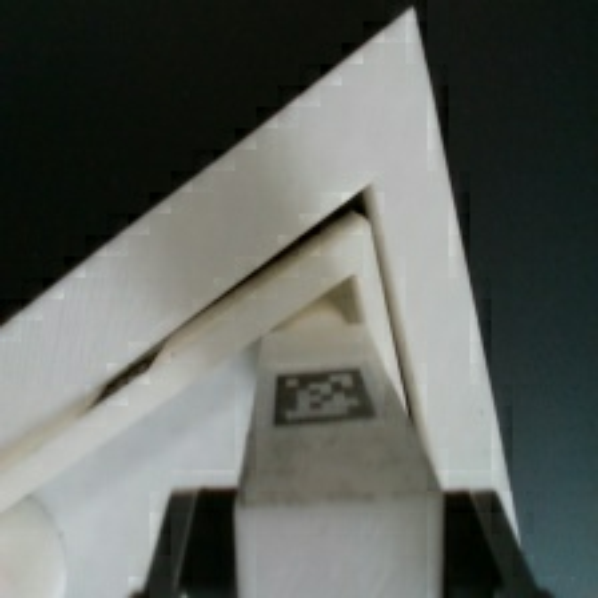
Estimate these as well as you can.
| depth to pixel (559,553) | 160mm |
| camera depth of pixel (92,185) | 139mm |
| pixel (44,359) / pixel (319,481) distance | 96mm |
